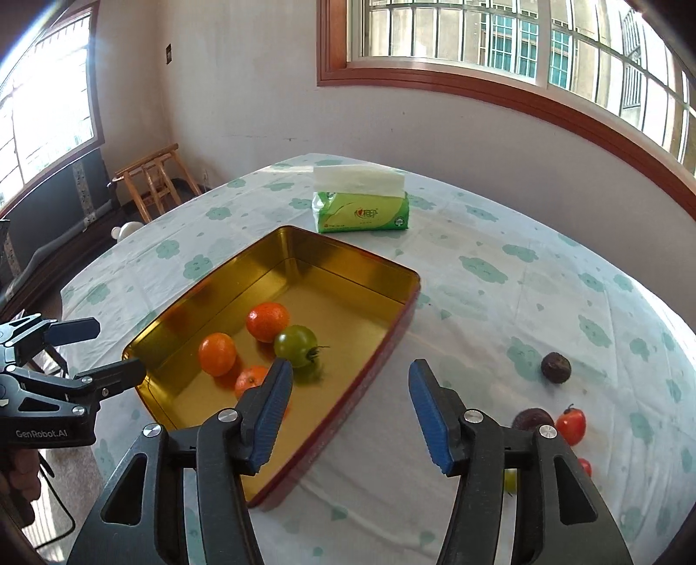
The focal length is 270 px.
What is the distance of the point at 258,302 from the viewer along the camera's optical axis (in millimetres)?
282

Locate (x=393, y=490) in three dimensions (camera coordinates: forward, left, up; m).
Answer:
(0.151, -0.031, -0.139)

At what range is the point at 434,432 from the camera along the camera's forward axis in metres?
0.076

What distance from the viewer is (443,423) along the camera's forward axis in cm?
7.2

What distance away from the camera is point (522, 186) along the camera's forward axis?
59.6 cm

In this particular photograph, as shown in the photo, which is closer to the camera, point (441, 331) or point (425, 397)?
point (425, 397)

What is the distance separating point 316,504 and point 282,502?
0.082 ft

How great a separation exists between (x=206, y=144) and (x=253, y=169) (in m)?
0.686

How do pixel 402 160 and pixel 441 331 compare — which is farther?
pixel 402 160

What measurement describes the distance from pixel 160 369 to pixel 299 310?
0.532 feet

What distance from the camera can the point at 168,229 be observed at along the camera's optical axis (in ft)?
1.373

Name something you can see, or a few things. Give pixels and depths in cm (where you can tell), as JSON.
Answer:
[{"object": "red tomato", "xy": [570, 427]}, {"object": "dark wrinkled fruit", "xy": [556, 367], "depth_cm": 19.4}]

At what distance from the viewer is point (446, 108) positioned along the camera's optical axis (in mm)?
605

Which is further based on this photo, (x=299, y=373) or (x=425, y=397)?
(x=299, y=373)

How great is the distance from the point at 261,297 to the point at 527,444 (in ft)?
0.911

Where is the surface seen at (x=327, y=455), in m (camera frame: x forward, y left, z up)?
(0.172, 0.016, -0.119)

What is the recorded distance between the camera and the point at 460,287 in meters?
0.302

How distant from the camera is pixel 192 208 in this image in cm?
47.4
